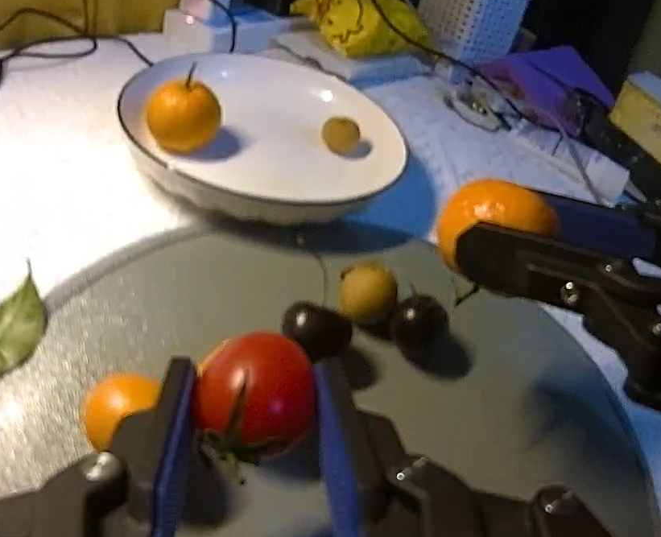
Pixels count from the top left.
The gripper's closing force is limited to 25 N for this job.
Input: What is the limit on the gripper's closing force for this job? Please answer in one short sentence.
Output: The gripper's closing force is limited to 25 N.
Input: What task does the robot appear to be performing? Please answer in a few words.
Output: Picking up and sorting produce
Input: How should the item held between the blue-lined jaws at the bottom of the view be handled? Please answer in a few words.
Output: Grip gently to avoid bruising
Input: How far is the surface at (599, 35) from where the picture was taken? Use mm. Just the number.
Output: 874
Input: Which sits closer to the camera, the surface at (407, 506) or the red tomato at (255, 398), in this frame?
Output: surface at (407, 506)
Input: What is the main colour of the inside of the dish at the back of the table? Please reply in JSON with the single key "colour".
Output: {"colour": "white"}
